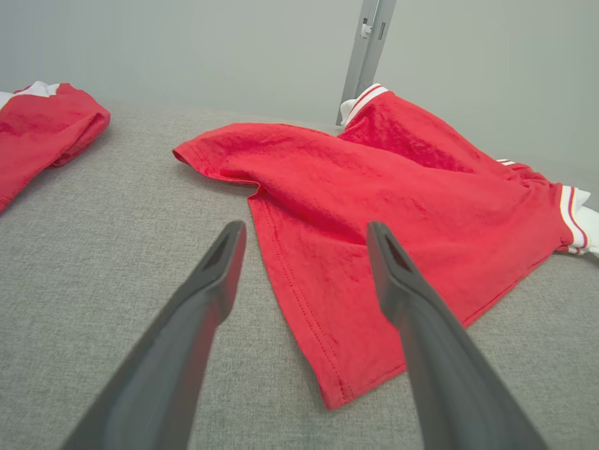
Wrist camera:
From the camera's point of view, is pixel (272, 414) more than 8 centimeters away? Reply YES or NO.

YES.

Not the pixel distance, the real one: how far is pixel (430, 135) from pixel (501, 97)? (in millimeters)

~598 millimeters.

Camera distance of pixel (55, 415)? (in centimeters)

~14.8 centimeters.

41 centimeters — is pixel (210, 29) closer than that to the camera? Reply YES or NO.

NO.

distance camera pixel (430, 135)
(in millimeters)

~364 millimeters.

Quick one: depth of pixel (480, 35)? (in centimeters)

~68.4 centimeters.

